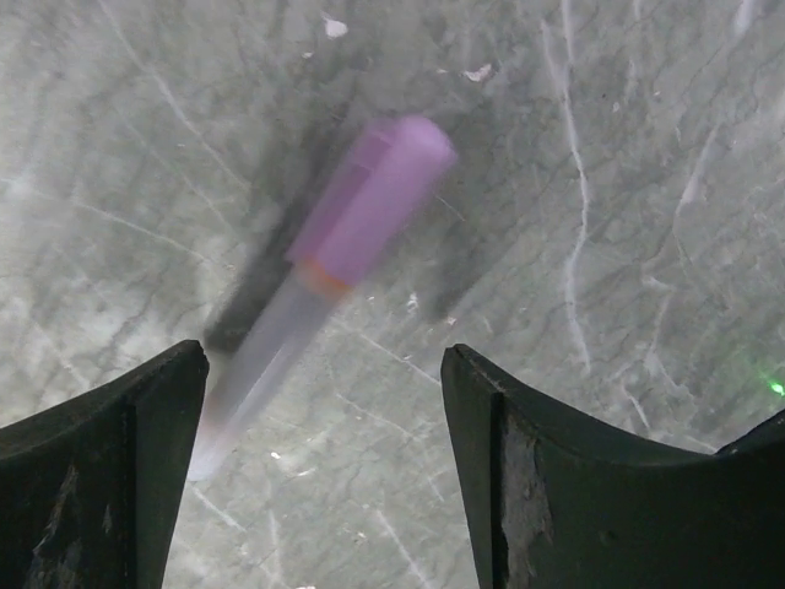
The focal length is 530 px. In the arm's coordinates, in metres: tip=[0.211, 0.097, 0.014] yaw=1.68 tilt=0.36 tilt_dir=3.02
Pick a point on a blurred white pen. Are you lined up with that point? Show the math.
Blurred white pen: pixel (263, 356)
Spot straight below the gripper: (322, 334)
Error right in the image ≈ -0.019 m
Error up in the image ≈ -0.006 m
Image right, in the arm's axes = (cos(yaw), sin(yaw)) = (cos(1.68), sin(1.68)) = (-0.109, 0.994)
Image up, in the arm's axes = (-sin(yaw), cos(yaw)) = (-0.994, -0.109)
Move = error right × image right + error up × image up = -0.019 × (-0.109, 0.994) + (-0.006) × (-0.994, -0.109) = (0.008, -0.018) m
Goal = tip + move = (0.211, 0.097) + (0.008, -0.018) = (0.219, 0.079) m
Distance to move = √(0.008² + (-0.018)²) = 0.01970 m
Lined up (within 0.02 m)? 0.01970 < 0.02, so yes
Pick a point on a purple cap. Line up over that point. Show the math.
Purple cap: pixel (373, 203)
Spot straight below the gripper: (322, 334)
Error right in the image ≈ 0.014 m
Error up in the image ≈ 0.043 m
Image right, in the arm's axes = (cos(yaw), sin(yaw)) = (cos(1.68), sin(1.68)) = (-0.109, 0.994)
Image up, in the arm's axes = (-sin(yaw), cos(yaw)) = (-0.994, -0.109)
Move = error right × image right + error up × image up = 0.014 × (-0.109, 0.994) + 0.043 × (-0.994, -0.109) = (-0.044, 0.009) m
Goal = tip + move = (0.211, 0.097) + (-0.044, 0.009) = (0.167, 0.106) m
Distance to move = √((-0.044)² + 0.009²) = 0.045 m
Already lined up (within 0.02 m)? 0.045 ≥ 0.02, so no
